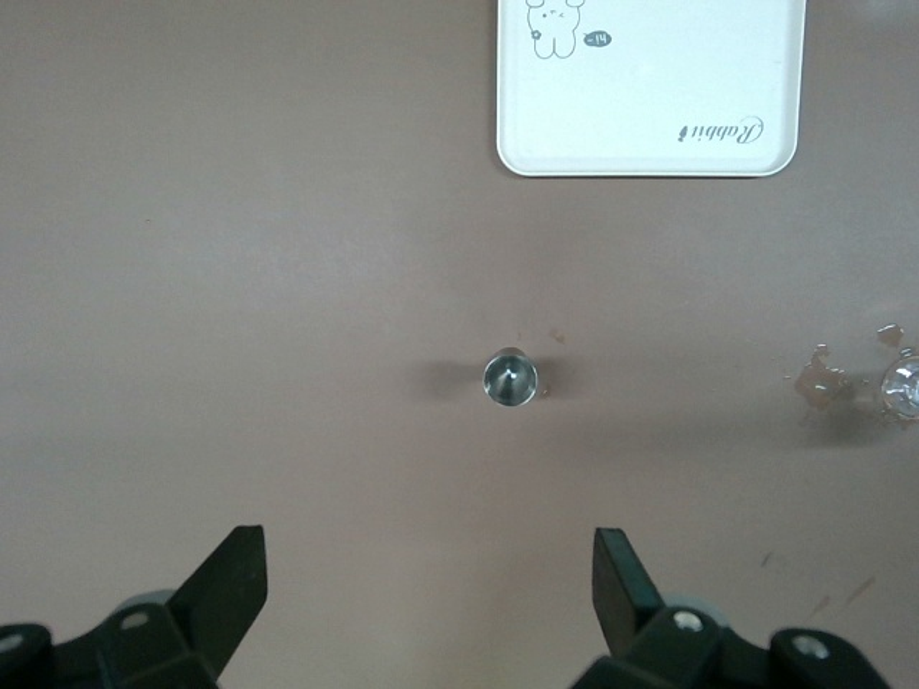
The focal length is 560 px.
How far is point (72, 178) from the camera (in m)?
0.601
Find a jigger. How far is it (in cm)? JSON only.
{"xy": [511, 379], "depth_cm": 51.1}
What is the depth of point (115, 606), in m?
0.652
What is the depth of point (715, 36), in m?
0.565
